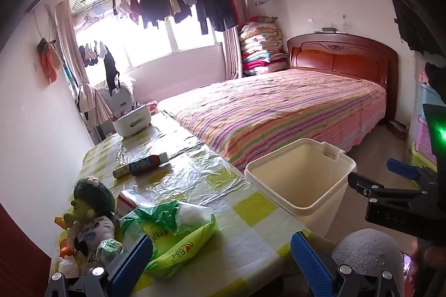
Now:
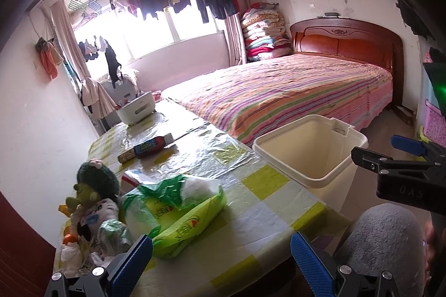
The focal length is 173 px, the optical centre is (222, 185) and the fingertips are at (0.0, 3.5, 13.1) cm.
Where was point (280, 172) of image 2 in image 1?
[269, 199]
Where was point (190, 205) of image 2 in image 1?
[185, 232]
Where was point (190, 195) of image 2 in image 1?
[184, 222]
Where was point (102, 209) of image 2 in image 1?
[99, 227]
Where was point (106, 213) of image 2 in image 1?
[103, 231]
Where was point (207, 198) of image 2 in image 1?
[200, 226]
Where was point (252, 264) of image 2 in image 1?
[240, 285]
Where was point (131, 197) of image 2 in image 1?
[129, 221]
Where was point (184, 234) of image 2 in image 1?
[179, 258]
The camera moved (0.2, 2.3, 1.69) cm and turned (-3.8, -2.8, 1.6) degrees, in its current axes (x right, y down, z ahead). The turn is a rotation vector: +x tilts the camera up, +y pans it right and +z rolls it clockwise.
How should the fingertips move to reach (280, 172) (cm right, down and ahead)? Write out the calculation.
In image 1: (269, 199)
Lens distortion: too large to triangulate
Depth by eye ~ 26.1 cm
Right of the camera ~ 9.1 cm
Down from the camera ~ -2.1 cm
From the fingertips = (right, down, depth) - fingertips = (9.1, -2.1, 26.1) - (0.0, 3.5, 13.1) = (9.1, -5.6, 13.0) cm
Between the fingers? no
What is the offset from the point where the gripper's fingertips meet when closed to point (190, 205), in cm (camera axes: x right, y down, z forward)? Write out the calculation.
In image 1: (185, 232)
Lens distortion: too large to triangulate
Depth by eye ~ 21.0 cm
Right of the camera = (x - centre x) * depth / focal length = (190 - 222) * 21.0 / 173 = -3.9 cm
Down from the camera = (y - centre y) * depth / focal length = (205 - 185) * 21.0 / 173 = 2.4 cm
From the fingertips = (right, down, depth) - fingertips = (-3.9, 2.4, 21.0) - (0.0, 3.5, 13.1) = (-3.9, -1.1, 7.9) cm
Between the fingers? no
